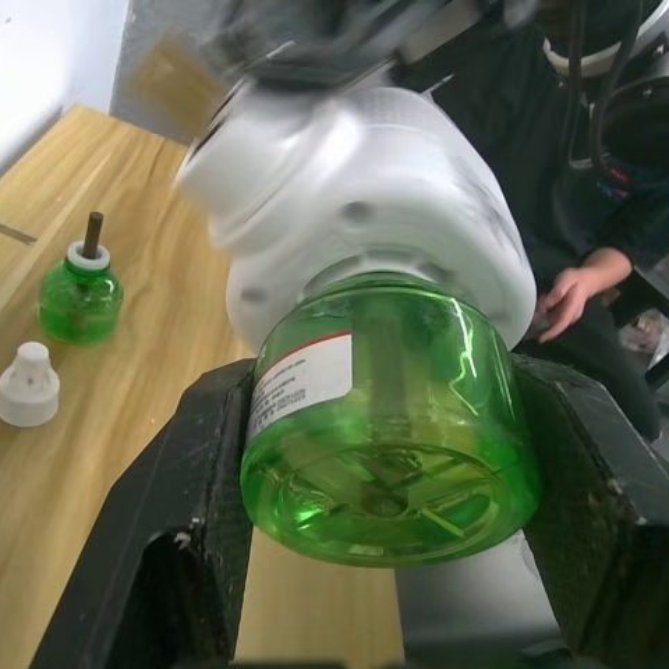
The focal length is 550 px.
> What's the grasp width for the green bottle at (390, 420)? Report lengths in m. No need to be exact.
0.04 m
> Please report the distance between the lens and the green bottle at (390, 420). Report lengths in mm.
64 mm
